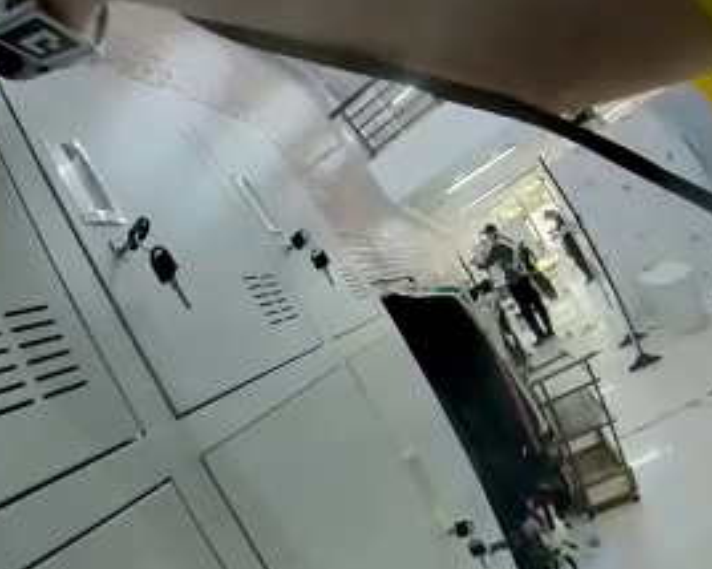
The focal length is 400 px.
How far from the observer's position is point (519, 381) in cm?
165.3

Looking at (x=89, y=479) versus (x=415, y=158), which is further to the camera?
(x=415, y=158)

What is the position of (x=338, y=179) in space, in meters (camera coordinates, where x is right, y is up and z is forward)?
(-0.118, 0.832, 3.324)

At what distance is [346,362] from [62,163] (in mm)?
380

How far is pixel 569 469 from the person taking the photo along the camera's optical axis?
2.141 metres

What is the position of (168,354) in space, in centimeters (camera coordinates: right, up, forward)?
(-13.0, -4.6, 25.8)

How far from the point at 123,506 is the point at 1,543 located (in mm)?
69

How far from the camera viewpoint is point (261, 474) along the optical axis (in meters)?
0.267

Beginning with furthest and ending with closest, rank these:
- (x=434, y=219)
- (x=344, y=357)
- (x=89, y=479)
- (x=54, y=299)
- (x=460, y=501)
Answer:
(x=434, y=219) → (x=460, y=501) → (x=344, y=357) → (x=54, y=299) → (x=89, y=479)

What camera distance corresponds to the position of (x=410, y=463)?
19.77 inches

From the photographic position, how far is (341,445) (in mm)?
383

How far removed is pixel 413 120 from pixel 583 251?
230.4 centimetres

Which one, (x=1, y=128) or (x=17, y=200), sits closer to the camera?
(x=17, y=200)

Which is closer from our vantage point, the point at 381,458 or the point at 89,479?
the point at 89,479

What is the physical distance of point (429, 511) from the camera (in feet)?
1.570

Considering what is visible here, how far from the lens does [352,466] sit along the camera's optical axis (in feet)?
1.242

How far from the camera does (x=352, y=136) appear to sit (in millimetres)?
5265

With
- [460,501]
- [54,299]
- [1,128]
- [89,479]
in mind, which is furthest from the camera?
[460,501]

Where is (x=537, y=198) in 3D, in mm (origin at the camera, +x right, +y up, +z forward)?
(2228, 1094, 5194)

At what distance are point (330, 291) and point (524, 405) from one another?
129.3cm

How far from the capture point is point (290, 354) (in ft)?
1.309

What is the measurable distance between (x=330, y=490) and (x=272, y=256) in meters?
0.290

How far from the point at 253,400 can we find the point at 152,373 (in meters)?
0.097
